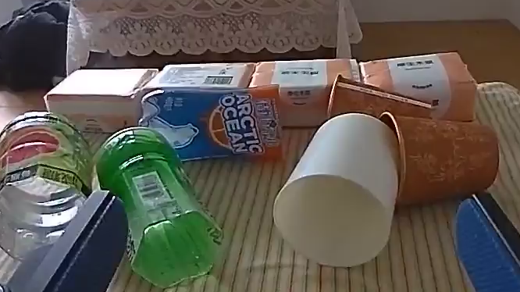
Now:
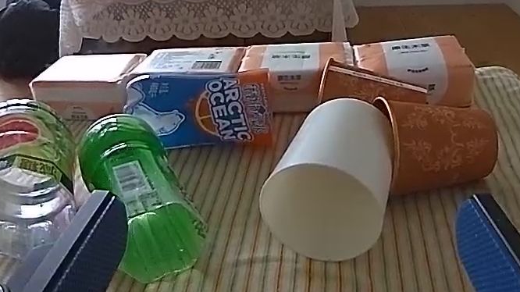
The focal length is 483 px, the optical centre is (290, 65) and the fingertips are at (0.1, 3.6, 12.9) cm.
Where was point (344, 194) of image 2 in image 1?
[353, 203]
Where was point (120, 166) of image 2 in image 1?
[139, 177]
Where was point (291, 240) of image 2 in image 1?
[303, 247]
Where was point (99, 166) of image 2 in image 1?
[118, 177]
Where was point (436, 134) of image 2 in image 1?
[440, 147]
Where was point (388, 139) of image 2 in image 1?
[395, 152]
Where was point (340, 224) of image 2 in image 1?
[349, 231]
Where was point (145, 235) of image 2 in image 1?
[161, 242]
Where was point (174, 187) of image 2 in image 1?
[191, 197]
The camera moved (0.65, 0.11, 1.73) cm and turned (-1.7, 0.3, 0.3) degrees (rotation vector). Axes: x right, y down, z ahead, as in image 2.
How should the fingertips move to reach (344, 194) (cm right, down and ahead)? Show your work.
Match in image 1: (353, 203)
Lens distortion: small
Without the rotation = (353, 203) rotated by (1.7, -0.3, -0.3) degrees = (351, 187)
Shift in x = 351 − 344 = 7 px, too small to triangulate
Depth ≈ 26.0 cm
Right of the camera ≈ 3.0 cm
Down from the camera ≈ 7.2 cm
Offset = (right, down, depth) − fingertips = (3.0, 7.2, 26.0) − (0.1, 3.6, 12.9) = (2.9, 3.6, 13.1) cm
Would the fingertips close on that exact spot? no
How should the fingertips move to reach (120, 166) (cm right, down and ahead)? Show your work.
Match in image 1: (139, 177)
Lens distortion: too large to triangulate
Depth ≈ 29.0 cm
Right of the camera ≈ -10.8 cm
Down from the camera ≈ 6.4 cm
Offset = (right, down, depth) − fingertips = (-10.8, 6.4, 29.0) − (0.1, 3.6, 12.9) = (-10.9, 2.8, 16.1) cm
Would the fingertips close on that exact spot? no
